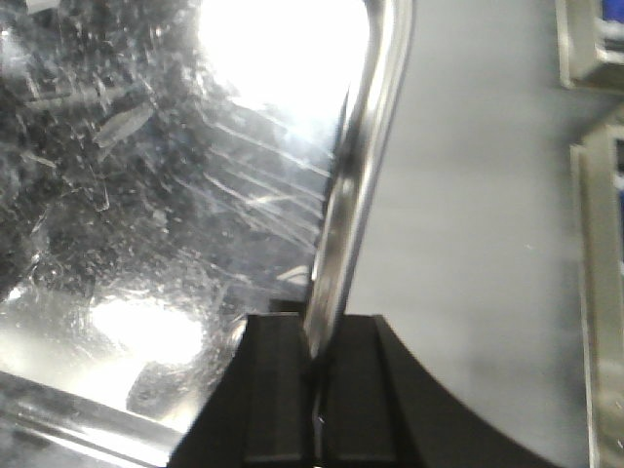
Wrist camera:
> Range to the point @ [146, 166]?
approx. 6.7 inches
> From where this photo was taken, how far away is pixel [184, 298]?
approx. 6.6 inches
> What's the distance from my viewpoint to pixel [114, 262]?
approx. 6.7 inches
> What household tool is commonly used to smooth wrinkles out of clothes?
An iron
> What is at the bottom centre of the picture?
It is the dark jaws of the gripper.
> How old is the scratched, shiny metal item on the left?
Can't tell its age from a photo.
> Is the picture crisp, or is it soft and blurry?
It is soft and somewhat blurry.
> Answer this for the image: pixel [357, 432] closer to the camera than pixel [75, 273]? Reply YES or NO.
YES
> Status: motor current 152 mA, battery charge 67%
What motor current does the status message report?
152 mA
